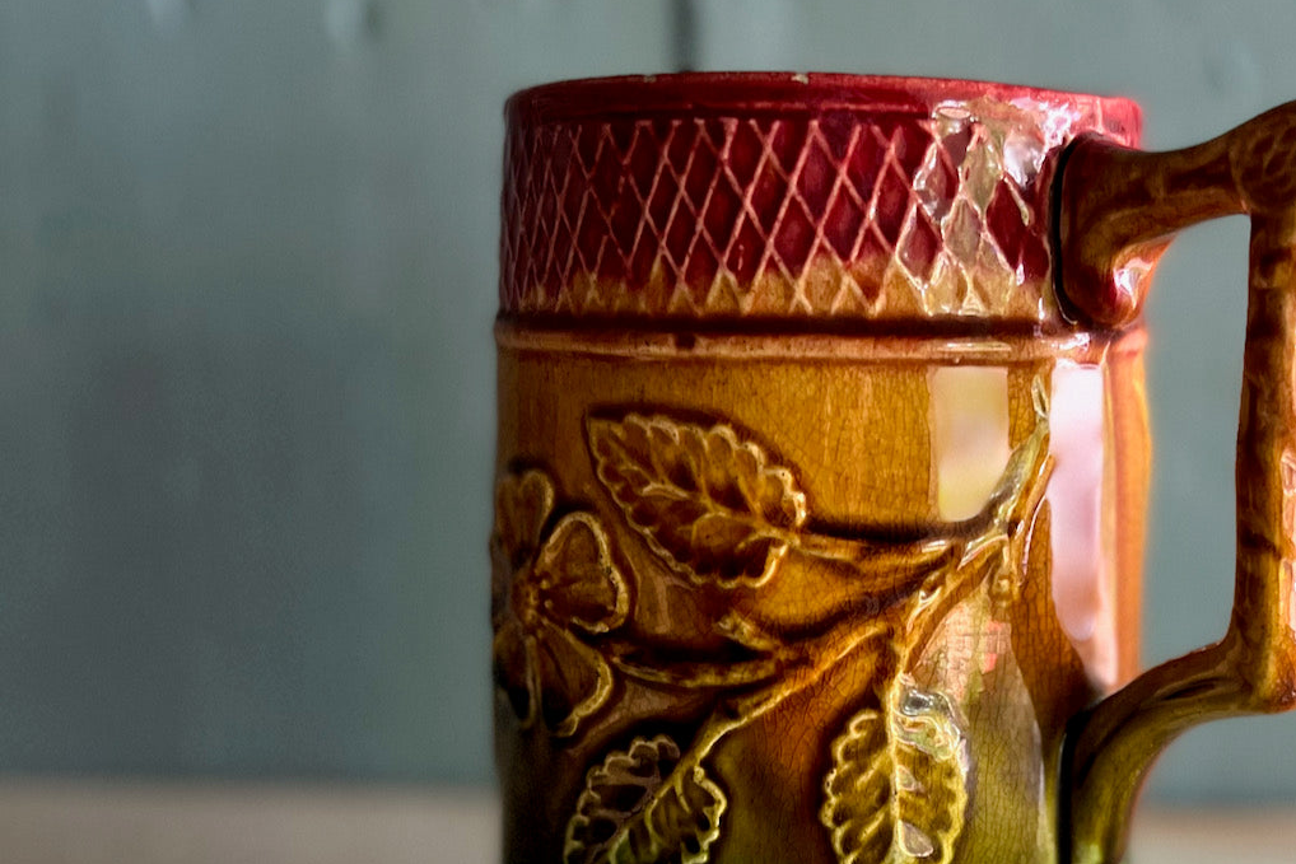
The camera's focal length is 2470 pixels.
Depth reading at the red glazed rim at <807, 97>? 31.4 centimetres
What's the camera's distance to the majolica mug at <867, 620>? 32.5 centimetres
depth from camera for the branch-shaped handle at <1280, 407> 31.5 centimetres
